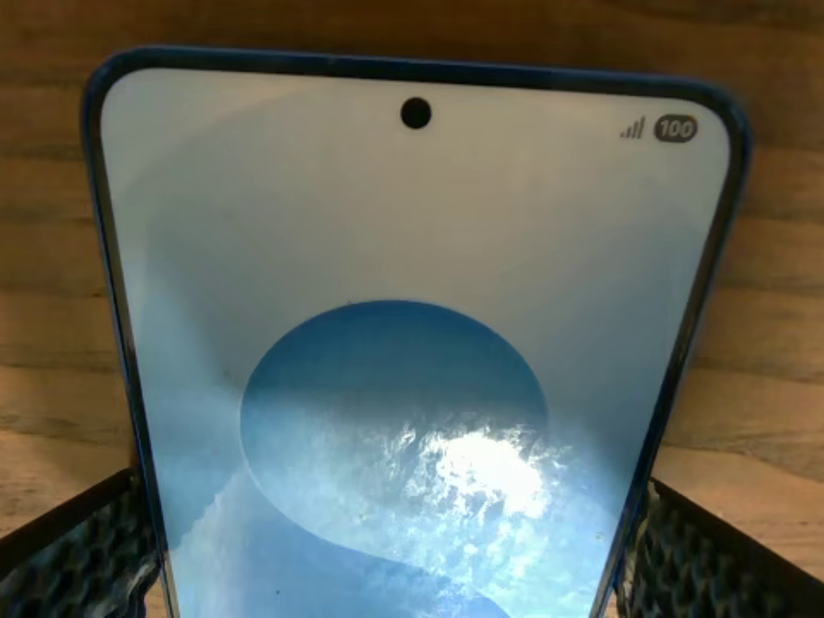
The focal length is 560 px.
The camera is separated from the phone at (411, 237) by 0.07 m.
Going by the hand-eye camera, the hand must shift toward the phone up.
